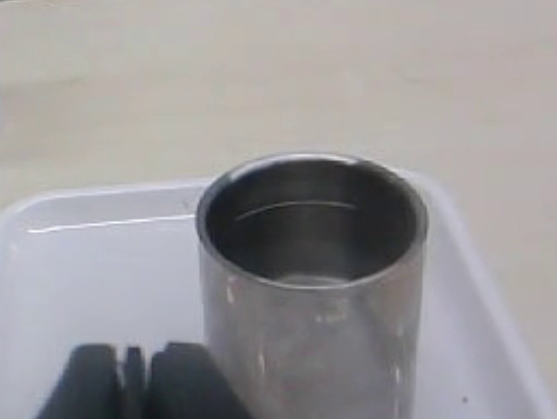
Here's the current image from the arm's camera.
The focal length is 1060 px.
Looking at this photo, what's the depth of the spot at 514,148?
50.3 centimetres

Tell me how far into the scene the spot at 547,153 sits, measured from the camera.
49.9 centimetres

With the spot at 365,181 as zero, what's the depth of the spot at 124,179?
12.7 centimetres

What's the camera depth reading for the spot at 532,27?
60.7 centimetres

